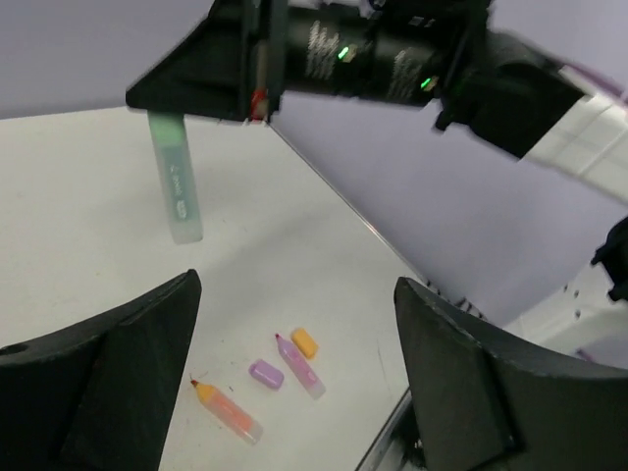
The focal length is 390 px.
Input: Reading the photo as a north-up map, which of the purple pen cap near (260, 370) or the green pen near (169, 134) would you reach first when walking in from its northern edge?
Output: the green pen
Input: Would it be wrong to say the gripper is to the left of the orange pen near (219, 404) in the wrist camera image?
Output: yes
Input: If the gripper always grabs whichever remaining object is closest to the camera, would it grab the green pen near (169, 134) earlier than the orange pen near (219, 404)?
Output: yes
